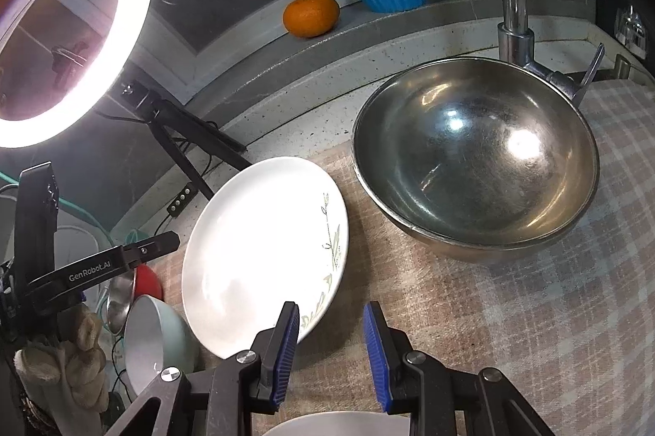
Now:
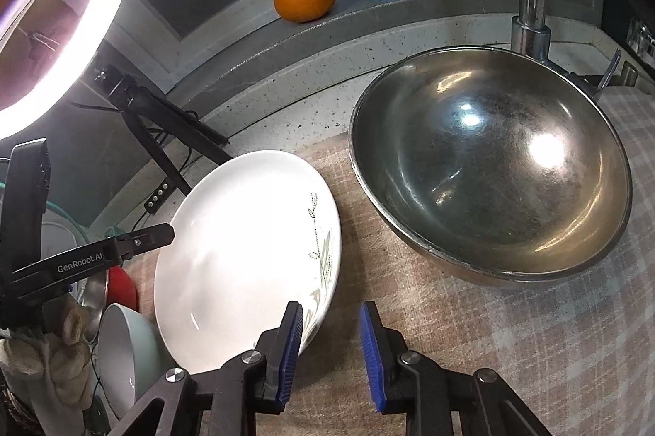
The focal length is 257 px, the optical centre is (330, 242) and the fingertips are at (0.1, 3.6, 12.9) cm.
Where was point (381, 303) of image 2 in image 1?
[384, 285]
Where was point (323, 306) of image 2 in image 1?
[332, 289]
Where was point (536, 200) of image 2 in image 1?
[519, 191]
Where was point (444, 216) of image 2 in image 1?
[438, 209]
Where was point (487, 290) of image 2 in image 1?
[478, 272]
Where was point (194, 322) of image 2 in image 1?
[219, 311]
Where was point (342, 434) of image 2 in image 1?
[351, 406]
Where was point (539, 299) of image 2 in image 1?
[526, 280]
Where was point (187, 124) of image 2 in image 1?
[208, 133]
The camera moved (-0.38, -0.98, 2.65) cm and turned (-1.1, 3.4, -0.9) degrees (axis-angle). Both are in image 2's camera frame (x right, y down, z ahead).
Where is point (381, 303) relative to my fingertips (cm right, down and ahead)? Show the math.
Same point in image 1: (384, 285)
Lens distortion: small
With the camera's turn undone = (384, 285) rotated by (1.1, -3.4, 0.9) degrees = (367, 280)
Parallax in y = 280 - 303 = -23 px
Pixels from centre = 280 - 242 = 38 px
Depth = (focal length * move down - pixels from centre * move ahead) / parallax = (257 * (-0.98) - 38 * 2.65) / (-23) = (-251.86 - 100.7) / (-23) = -352.56 / (-23) = 15.3 cm
Right of the camera: about 3.2 cm
Down from the camera: about 3.8 cm
Offset = (right, down, depth) - fingertips = (3.2, 3.8, 15.3) - (0.1, 3.6, 12.9) = (3.1, 0.2, 2.4) cm
Between the fingers? no
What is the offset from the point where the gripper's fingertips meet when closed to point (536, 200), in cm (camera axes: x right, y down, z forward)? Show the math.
Same point in image 1: (519, 191)
Lens distortion: too large to triangulate
Depth: about 11.1 cm
Right of the camera: about 11.9 cm
Down from the camera: about -2.4 cm
Offset = (right, down, depth) - fingertips = (11.9, -2.4, 11.1) - (0.1, 3.6, 12.9) = (11.8, -6.0, -1.8) cm
Between the fingers? no
